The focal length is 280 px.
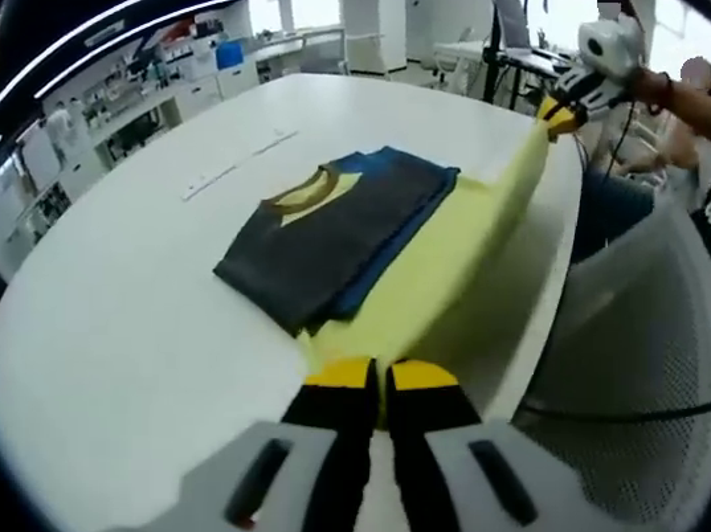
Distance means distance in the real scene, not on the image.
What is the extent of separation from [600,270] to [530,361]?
0.13 meters

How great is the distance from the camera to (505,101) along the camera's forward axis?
214.1 cm

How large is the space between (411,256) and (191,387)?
0.28 meters

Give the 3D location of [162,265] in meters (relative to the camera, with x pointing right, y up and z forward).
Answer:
(-0.294, -0.005, 0.351)

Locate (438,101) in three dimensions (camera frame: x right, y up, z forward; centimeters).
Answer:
(22.4, 45.0, 64.7)

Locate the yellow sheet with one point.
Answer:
(450, 261)

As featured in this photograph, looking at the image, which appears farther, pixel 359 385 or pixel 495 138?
pixel 495 138

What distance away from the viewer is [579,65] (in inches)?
7.89

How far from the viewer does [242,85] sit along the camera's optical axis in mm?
1977

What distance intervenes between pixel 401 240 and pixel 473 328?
127mm

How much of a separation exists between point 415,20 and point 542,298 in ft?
17.29

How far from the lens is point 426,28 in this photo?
10.933ft

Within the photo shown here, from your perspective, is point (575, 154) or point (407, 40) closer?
point (575, 154)

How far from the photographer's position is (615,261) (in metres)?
0.20

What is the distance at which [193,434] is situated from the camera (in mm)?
204

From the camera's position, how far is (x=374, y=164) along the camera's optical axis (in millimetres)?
433

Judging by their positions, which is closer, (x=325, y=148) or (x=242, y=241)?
(x=242, y=241)

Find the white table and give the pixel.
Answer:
(126, 315)

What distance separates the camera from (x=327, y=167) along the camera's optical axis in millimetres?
446
